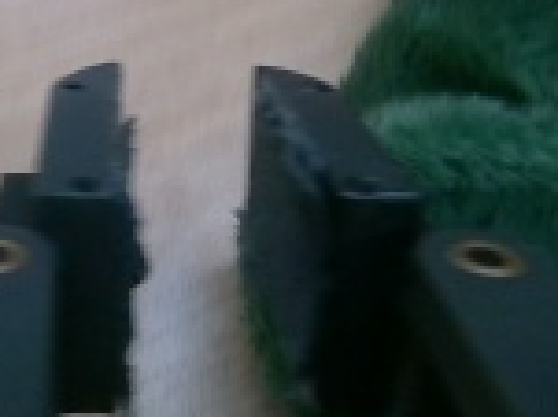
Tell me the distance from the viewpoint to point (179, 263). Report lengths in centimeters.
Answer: 12.8 cm
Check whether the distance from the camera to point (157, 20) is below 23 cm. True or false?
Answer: true
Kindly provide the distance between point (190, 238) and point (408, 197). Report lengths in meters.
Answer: 0.057 m
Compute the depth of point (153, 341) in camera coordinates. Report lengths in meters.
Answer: 0.122 m
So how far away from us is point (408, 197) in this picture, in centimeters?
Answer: 7.9 cm
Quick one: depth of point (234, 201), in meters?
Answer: 0.134 m
